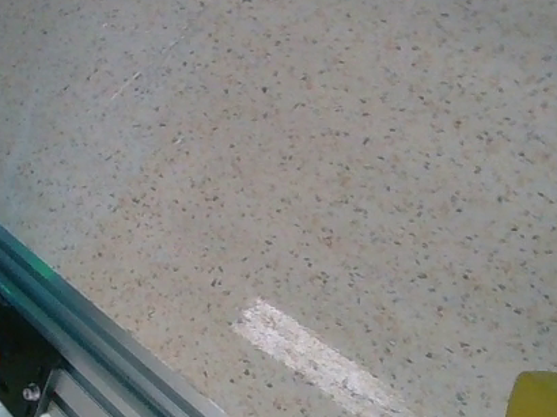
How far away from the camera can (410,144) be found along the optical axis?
0.919ft

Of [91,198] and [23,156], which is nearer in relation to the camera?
[91,198]

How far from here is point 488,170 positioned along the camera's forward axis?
26.2cm

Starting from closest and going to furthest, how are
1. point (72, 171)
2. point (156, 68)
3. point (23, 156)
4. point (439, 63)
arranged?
point (439, 63)
point (156, 68)
point (72, 171)
point (23, 156)

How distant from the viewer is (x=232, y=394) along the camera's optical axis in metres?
0.326

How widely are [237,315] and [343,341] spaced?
6.9 cm

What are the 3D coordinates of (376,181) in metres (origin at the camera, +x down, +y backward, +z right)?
(-0.015, -0.288, 0.052)

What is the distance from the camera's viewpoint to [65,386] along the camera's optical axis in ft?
1.308

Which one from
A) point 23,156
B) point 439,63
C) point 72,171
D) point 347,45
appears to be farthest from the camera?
point 23,156

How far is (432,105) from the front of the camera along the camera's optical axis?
0.275 m

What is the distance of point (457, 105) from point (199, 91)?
0.162 metres

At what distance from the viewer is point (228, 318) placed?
33.0 cm

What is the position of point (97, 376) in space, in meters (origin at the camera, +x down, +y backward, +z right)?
(0.125, -0.384, -0.134)

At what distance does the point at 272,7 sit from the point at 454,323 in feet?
0.679

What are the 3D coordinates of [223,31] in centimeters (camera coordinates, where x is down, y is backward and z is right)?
(-11.3, -33.8, -3.6)

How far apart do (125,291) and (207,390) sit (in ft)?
0.302

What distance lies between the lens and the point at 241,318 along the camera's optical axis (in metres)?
0.325

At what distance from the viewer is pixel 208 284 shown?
33.8cm

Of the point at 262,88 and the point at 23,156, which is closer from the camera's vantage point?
the point at 262,88

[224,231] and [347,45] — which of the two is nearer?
[347,45]

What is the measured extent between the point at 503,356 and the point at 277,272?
0.407 ft

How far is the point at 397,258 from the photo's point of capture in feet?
0.924

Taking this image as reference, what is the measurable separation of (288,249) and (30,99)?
27.0cm
